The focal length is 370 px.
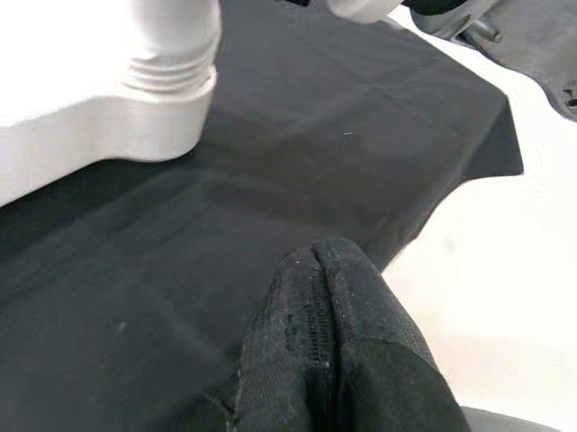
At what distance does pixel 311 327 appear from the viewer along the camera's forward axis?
0.192 feet

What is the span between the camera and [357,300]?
61 millimetres

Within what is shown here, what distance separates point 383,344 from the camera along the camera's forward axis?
0.178ft

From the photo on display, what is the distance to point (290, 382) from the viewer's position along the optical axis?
0.166 ft

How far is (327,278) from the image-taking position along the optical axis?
6.9 cm

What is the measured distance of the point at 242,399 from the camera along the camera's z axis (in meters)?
0.054

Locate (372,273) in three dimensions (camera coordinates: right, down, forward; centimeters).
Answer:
(1.5, 1.0, 7.0)

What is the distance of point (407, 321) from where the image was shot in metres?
0.060

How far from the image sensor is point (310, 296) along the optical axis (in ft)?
0.211

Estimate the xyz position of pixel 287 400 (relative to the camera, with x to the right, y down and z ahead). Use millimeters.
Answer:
(-1, 24, 49)

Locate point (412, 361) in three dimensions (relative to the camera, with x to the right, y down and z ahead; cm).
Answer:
(1.7, 2.0, 5.3)

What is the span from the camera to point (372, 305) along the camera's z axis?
0.198 feet
